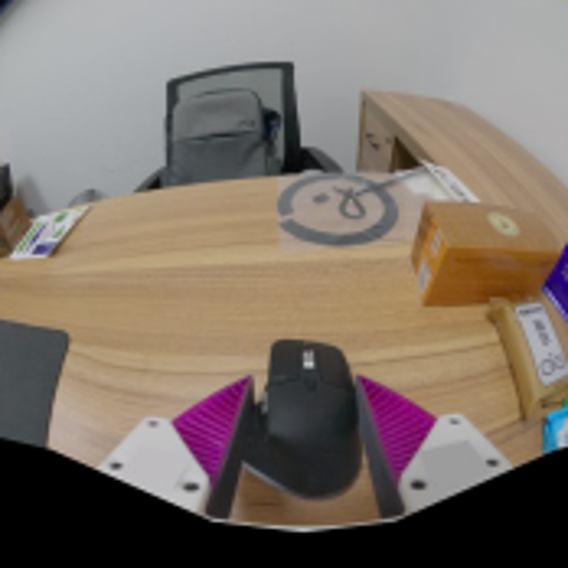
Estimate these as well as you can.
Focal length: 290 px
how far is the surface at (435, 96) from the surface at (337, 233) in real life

about 137.7 cm

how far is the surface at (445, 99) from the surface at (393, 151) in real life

about 67.1 cm

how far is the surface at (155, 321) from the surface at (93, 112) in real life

about 173.0 cm

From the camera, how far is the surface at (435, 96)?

about 107.6 cm

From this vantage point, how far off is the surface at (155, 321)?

about 26.0 cm

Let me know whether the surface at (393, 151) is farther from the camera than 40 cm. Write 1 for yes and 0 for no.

1

